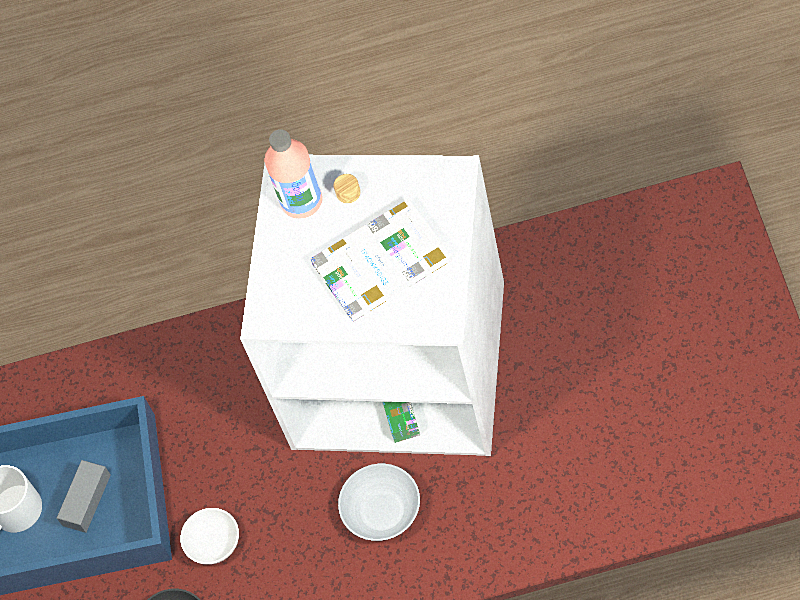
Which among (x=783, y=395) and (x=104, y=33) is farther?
(x=104, y=33)

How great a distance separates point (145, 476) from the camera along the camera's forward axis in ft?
11.258

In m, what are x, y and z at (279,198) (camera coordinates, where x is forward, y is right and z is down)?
(3.108, -0.178, -0.150)

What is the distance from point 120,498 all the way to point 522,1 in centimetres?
191.1

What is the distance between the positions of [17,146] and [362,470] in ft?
6.047

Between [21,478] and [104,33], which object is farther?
[104,33]

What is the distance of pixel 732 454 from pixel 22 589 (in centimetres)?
115.0

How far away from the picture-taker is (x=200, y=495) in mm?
3406

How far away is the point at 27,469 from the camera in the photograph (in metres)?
3.467

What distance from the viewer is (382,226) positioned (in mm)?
3091

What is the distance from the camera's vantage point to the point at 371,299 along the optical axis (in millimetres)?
3038

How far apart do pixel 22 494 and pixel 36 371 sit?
8.89 inches

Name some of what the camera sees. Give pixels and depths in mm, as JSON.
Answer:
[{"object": "bowl", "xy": [379, 502], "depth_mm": 3354}]

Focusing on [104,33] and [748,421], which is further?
[104,33]

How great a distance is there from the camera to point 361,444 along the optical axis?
339.9cm

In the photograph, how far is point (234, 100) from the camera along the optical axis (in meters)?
4.846

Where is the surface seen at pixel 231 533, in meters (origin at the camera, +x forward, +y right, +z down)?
(3.358, -0.269, 0.373)

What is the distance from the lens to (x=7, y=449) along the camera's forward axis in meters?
3.481
